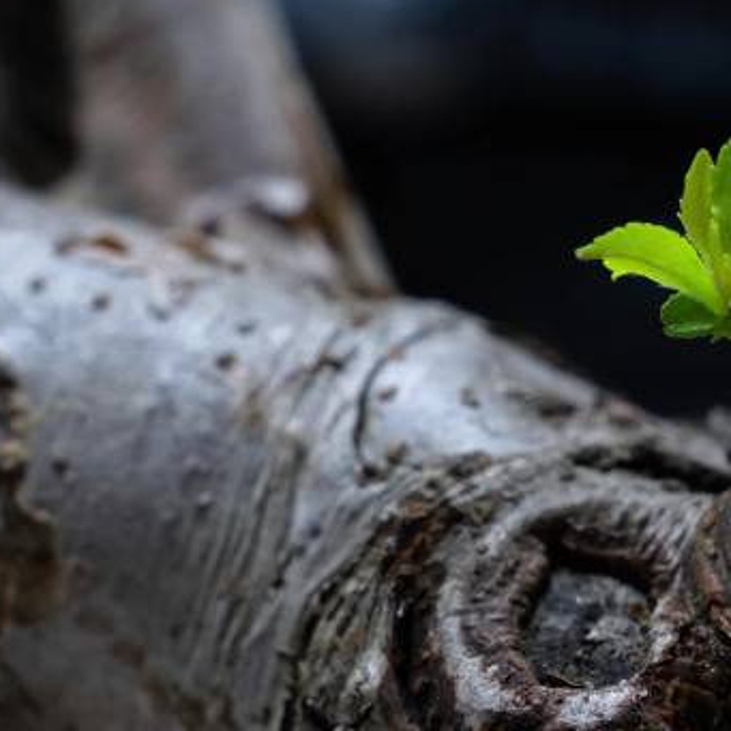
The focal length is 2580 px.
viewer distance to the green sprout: 19.1 cm
